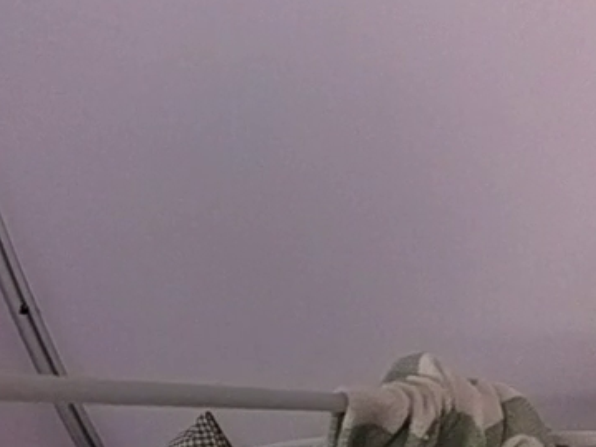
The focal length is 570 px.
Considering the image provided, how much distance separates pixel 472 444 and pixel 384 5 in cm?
23.9

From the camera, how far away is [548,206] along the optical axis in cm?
26.8

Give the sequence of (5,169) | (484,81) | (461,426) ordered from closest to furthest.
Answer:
(461,426)
(484,81)
(5,169)

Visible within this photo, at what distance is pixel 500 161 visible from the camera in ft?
0.89

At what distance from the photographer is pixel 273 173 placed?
355 mm

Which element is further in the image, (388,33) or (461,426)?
(388,33)

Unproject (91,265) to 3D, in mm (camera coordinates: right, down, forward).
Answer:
(-204, 41, 534)

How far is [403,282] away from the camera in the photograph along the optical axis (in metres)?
0.33

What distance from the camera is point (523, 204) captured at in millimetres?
275

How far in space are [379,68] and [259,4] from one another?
3.30 inches

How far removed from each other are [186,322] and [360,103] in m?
0.26

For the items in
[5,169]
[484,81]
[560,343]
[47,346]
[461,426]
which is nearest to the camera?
[461,426]

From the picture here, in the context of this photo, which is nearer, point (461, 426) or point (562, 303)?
point (461, 426)

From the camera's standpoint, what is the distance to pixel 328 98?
1.027 feet

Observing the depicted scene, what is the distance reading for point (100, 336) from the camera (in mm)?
580

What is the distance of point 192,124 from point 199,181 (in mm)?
41

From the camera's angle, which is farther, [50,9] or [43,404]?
[43,404]

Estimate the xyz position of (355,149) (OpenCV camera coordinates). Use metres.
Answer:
(0.032, -0.041, 0.315)

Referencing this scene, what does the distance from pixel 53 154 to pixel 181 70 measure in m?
0.21

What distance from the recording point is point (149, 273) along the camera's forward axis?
476 millimetres

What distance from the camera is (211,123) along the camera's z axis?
0.37 meters

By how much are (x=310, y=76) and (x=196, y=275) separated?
0.643ft

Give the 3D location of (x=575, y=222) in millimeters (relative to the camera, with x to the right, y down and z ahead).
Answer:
(141, -1, 265)
